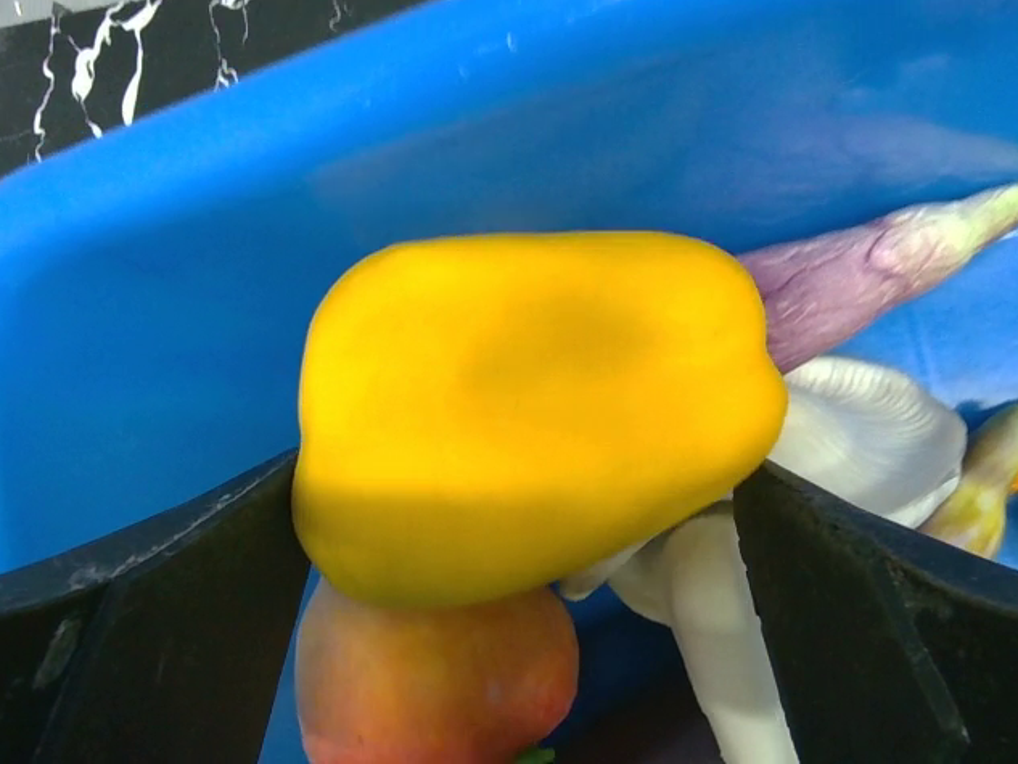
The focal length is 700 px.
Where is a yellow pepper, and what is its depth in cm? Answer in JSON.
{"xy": [544, 401], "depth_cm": 11.1}
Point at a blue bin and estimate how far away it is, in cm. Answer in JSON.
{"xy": [738, 119], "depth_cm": 11.4}
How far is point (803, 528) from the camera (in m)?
0.113
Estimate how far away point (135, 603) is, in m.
0.083
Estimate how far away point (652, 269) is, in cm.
11.6
